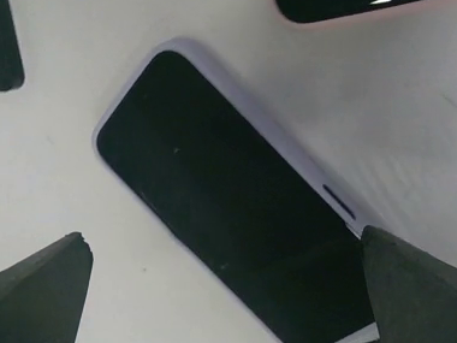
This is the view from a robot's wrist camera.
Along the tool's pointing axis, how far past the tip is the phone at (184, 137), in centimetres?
I'd say 6.0 centimetres.

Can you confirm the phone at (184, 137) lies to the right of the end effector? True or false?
False.

